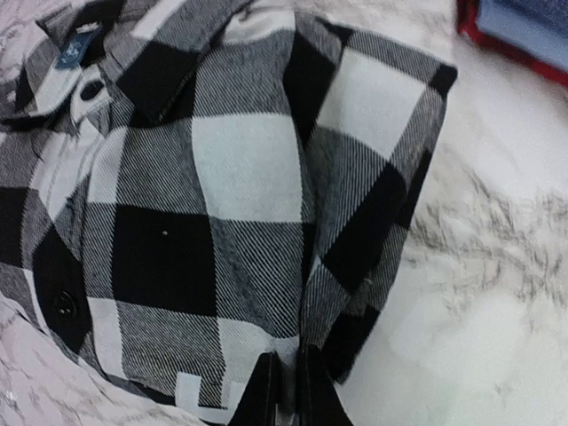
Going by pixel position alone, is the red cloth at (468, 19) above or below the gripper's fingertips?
Above.

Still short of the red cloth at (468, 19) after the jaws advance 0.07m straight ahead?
Yes.

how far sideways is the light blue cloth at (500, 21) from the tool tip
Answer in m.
0.109 right

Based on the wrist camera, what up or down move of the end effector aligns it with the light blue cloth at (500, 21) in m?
0.126 up

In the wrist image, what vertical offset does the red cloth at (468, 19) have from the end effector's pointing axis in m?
0.130 up

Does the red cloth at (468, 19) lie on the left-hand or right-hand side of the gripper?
right

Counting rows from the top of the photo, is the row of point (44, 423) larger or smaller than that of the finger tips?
Larger.

